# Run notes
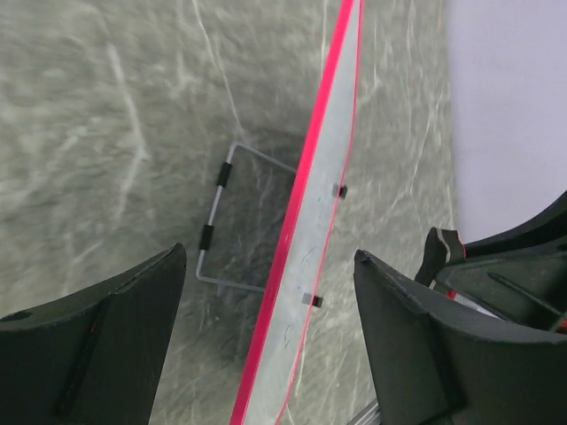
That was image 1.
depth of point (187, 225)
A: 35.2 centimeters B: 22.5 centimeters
A: 35.2 centimeters
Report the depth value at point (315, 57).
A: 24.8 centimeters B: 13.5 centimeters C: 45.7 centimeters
C: 45.7 centimeters
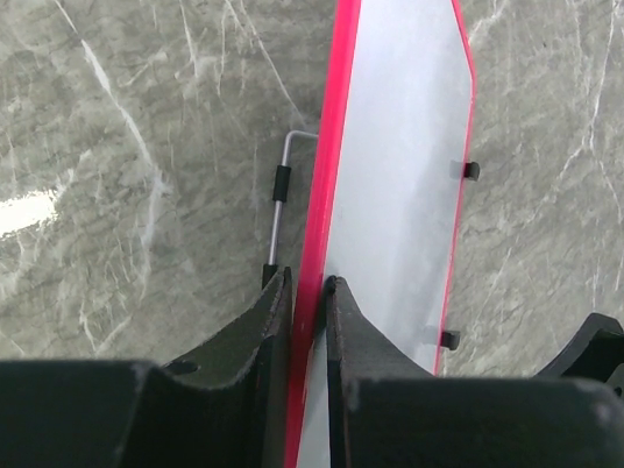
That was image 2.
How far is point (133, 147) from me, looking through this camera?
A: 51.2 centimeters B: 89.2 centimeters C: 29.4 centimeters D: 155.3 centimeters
C: 29.4 centimeters
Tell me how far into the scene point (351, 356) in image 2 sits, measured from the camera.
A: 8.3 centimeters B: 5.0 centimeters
A: 8.3 centimeters
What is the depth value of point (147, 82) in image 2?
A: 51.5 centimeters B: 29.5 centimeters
B: 29.5 centimeters
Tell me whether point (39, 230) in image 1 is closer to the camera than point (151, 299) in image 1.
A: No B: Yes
A: No
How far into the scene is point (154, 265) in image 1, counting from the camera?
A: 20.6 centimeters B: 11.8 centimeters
B: 11.8 centimeters
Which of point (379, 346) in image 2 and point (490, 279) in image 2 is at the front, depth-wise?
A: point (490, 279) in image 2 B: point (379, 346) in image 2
B: point (379, 346) in image 2
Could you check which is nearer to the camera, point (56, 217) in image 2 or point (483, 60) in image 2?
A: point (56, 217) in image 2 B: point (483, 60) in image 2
A: point (56, 217) in image 2
